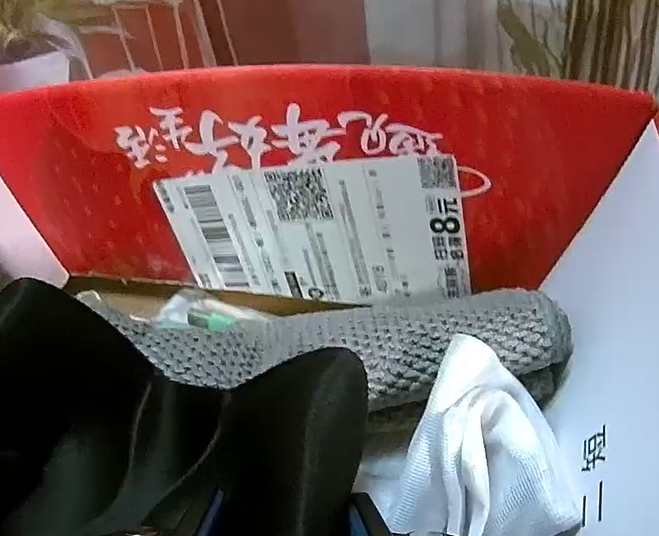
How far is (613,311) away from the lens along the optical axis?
0.566 feet

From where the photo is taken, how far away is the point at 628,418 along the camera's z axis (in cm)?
14.2

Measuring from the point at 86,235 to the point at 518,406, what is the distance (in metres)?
0.219

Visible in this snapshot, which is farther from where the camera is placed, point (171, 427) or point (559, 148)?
point (559, 148)

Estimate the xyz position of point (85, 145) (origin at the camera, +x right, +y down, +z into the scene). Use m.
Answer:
(-0.103, -0.055, 0.247)

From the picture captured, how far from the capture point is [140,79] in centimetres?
22.4

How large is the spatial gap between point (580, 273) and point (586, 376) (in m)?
0.045

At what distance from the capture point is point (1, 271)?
0.207 m

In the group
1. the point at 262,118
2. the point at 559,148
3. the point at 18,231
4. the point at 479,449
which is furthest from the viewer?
the point at 18,231

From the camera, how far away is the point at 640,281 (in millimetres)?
163

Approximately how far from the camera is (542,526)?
0.464 feet

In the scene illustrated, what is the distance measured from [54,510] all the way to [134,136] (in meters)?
0.152

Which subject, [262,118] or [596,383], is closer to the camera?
[596,383]

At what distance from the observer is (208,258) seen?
0.898 ft

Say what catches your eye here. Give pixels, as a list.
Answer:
- black cloth (281,432)

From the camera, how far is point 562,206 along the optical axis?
0.213 m

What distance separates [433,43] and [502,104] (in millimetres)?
254

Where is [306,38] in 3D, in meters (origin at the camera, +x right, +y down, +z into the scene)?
(-0.015, -0.176, 0.445)
